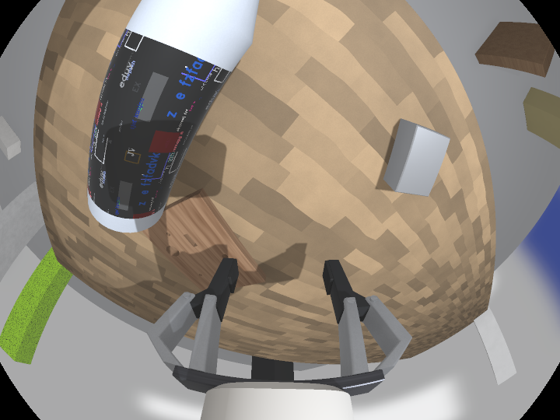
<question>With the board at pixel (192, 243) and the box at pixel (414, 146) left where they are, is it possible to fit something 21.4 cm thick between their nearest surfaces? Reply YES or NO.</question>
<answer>NO</answer>
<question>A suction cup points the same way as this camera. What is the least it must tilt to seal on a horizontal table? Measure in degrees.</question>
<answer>35</answer>
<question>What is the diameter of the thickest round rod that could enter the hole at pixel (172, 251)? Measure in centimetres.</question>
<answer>1.6</answer>
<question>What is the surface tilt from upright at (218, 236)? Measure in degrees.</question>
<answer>90</answer>
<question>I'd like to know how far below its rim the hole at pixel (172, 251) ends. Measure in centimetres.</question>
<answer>0.9</answer>
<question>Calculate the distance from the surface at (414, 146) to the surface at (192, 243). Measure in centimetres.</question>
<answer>21.2</answer>
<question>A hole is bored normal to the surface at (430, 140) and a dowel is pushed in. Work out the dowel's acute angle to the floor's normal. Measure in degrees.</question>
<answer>0</answer>
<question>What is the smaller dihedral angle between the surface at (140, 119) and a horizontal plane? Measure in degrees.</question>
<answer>24</answer>
